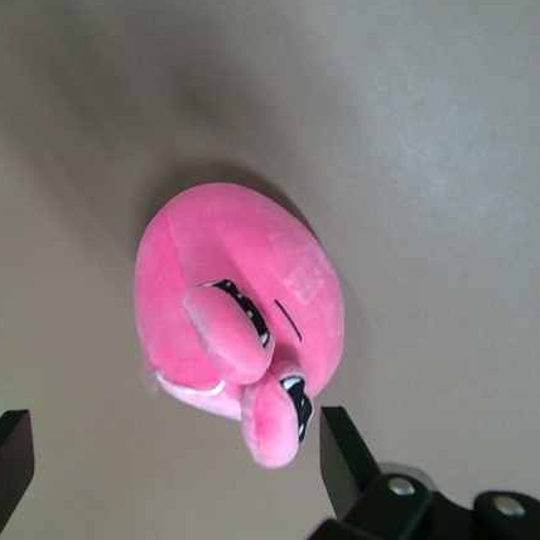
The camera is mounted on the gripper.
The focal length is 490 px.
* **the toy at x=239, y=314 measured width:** 17 centimetres.
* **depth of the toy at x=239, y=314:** 26 centimetres.
